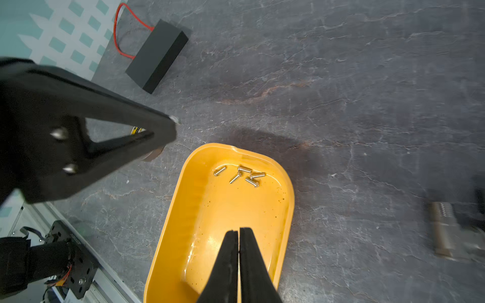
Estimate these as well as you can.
what's the side-to-side gap from the fingers to the screw located at (253, 182)
Measure in mm. No need to be exact.
=> 21mm to the right
How much reach is still needed along the approach axis to get level with the screw located at (253, 182)? Measure in mm. No need to be exact.
=> ~155mm
